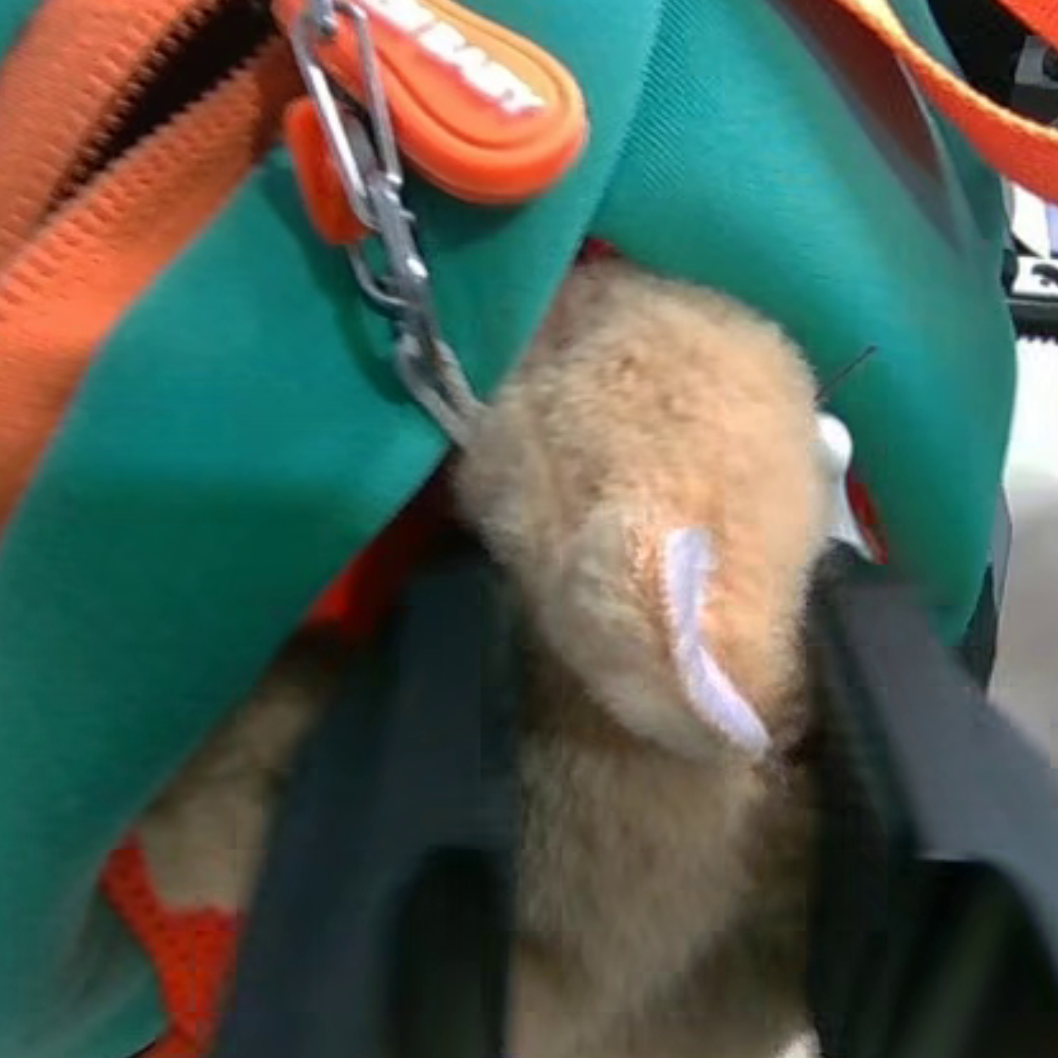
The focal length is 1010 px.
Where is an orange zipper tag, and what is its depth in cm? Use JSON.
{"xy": [487, 108], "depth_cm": 6.6}
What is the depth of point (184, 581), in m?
0.070
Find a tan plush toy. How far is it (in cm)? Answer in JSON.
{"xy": [644, 476], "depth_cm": 6.9}
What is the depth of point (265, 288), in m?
0.070
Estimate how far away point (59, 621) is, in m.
0.069
